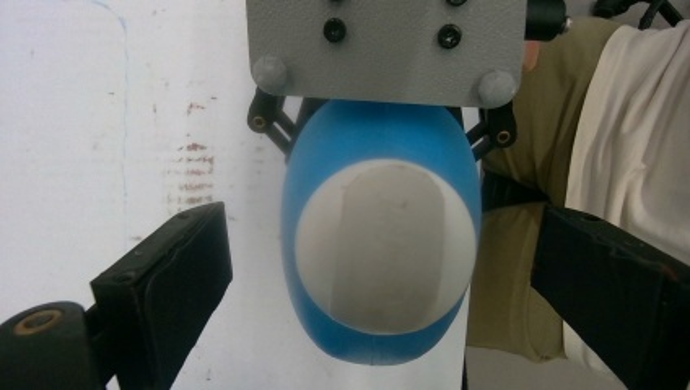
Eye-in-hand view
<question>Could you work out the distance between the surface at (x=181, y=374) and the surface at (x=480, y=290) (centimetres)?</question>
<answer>32.9 cm</answer>
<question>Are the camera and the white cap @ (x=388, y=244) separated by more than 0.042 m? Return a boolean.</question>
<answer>true</answer>
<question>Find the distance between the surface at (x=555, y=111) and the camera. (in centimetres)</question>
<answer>37.4 cm</answer>
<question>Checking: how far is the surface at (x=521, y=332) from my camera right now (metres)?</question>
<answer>0.396 m</answer>
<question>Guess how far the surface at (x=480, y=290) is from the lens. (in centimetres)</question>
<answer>42.0 cm</answer>
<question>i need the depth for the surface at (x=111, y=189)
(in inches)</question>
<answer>11.8 in</answer>
